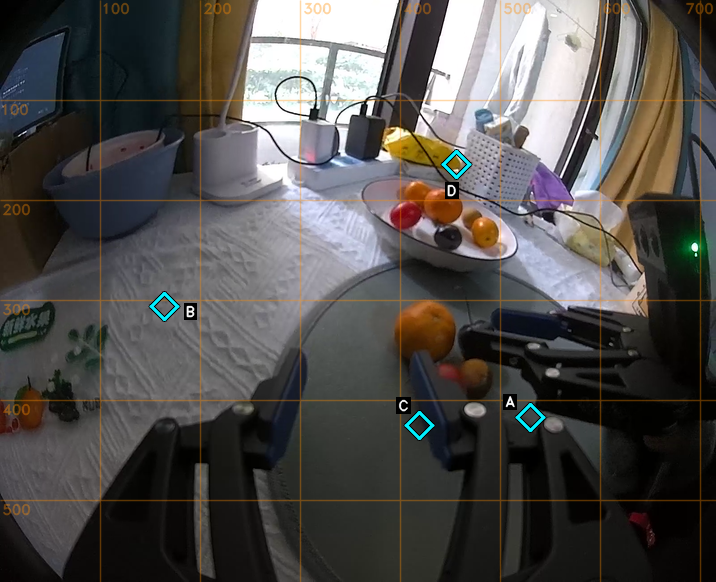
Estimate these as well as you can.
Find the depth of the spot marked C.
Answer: 13.5 cm
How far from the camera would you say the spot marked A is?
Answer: 14.3 cm
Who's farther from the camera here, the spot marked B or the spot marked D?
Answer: the spot marked D
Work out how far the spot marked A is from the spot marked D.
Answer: 42.1 cm
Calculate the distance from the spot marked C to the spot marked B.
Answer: 18.0 cm
